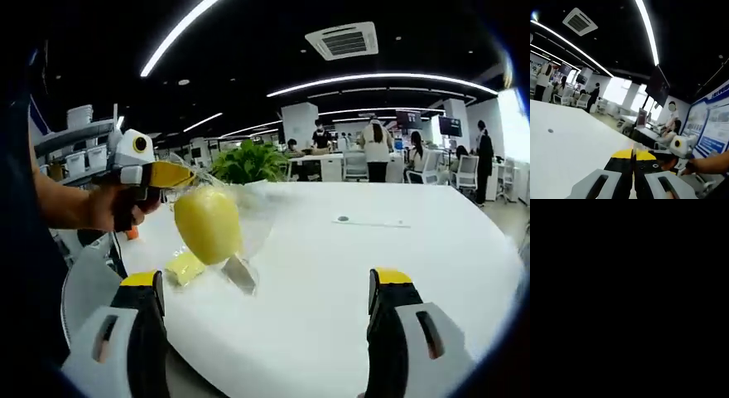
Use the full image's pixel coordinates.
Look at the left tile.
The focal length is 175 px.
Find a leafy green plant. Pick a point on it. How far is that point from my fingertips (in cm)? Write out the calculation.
Where the fingertips would meet: pixel (281, 267), depth ≈ 12.8 cm
Leafy green plant: pixel (248, 162), depth ≈ 74.6 cm
Ahead = object depth − fingertip depth = 74.6 − 12.8 = 61.8 cm
Right of the fingertips ≈ -8.6 cm
Down from the fingertips ≈ -19.8 cm
Straight-line distance = √(ahead² + right² + down²) = √(61.8² + (-8.6)² + (-19.8)²) = 65.5 cm
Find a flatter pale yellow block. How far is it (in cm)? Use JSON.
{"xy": [184, 268], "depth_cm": 35.8}
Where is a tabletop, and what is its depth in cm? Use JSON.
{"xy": [331, 281], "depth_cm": 30.9}
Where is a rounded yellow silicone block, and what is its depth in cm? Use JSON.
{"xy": [207, 224], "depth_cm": 15.2}
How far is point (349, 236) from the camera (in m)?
0.458
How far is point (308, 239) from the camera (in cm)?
49.3
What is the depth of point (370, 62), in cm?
226.4
